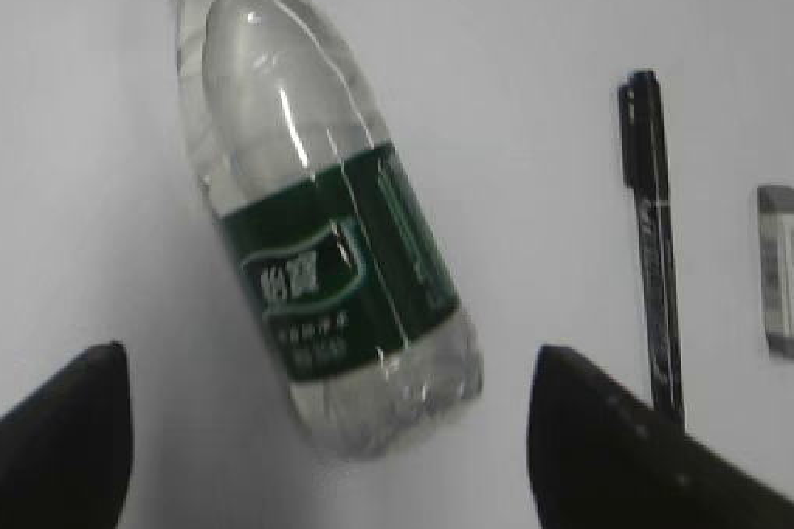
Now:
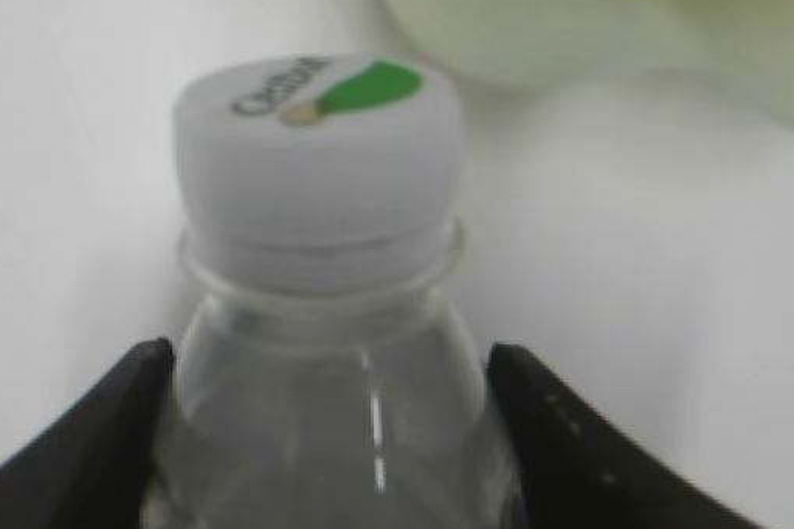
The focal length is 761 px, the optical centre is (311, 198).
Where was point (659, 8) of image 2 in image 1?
out of view
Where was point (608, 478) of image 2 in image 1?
on the gripper
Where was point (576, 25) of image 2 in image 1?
out of view
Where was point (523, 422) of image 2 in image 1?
on the gripper
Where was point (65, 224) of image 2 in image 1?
out of view
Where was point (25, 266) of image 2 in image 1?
out of view
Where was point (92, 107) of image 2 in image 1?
out of view
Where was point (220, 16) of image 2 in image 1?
out of view
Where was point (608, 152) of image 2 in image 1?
out of view
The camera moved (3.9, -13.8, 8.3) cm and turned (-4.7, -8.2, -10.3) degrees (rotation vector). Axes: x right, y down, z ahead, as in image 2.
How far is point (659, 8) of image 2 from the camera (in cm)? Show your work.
Match in image 1: out of view, so can't triangulate
Depth ~ 17.2 cm
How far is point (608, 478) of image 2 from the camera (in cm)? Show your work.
Match in image 1: it moves with the camera, so can't triangulate
Depth ~ 8.1 cm
